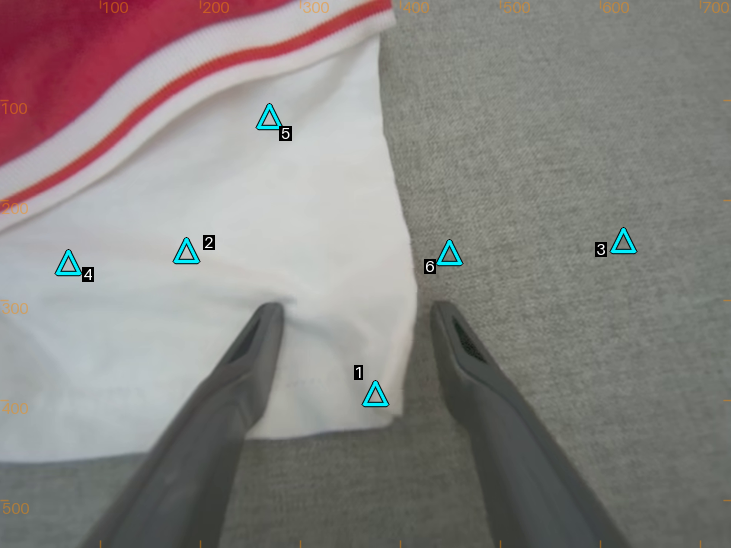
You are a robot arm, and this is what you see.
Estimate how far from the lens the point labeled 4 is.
10.0 cm

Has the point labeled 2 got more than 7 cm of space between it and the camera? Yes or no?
yes

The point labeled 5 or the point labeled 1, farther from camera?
the point labeled 5

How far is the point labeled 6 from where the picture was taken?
10.6 cm

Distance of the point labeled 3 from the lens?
10.5 cm

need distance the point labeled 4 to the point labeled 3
15.3 cm

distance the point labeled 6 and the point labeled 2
7.3 cm

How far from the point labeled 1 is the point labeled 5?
8.5 cm

